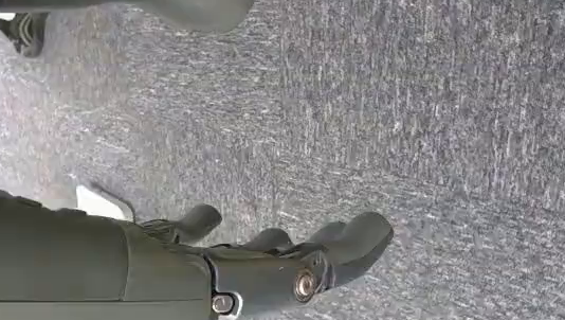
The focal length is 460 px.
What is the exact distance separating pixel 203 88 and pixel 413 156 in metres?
0.479

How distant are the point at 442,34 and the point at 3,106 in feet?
5.876

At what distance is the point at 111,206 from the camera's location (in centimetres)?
131.7

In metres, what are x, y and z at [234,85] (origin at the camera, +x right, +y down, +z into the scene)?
(-0.096, -0.148, 0.909)

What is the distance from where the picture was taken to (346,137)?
76.6 centimetres

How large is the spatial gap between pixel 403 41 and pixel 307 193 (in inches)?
12.66

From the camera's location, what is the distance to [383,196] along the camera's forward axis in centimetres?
74.6

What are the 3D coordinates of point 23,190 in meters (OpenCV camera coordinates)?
(-1.088, 0.127, 1.869)

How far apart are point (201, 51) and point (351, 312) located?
597 millimetres

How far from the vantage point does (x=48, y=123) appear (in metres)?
1.550

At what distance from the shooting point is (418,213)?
0.711 meters

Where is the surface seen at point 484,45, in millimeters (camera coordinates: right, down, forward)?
(257, -147, 597)

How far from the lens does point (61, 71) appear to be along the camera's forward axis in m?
1.388

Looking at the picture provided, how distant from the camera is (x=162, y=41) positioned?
103.1 centimetres

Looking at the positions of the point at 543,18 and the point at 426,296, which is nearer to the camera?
the point at 543,18

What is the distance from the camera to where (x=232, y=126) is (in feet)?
3.094

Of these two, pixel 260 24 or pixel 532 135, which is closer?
pixel 532 135

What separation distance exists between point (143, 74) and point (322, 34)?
53.9 centimetres

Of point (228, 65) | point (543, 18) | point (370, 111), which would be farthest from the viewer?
point (228, 65)

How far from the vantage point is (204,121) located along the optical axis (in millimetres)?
995

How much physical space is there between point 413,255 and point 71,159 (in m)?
1.187

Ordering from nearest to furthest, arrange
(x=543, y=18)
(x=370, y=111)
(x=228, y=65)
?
(x=543, y=18) → (x=370, y=111) → (x=228, y=65)

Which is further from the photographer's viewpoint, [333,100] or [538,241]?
[333,100]
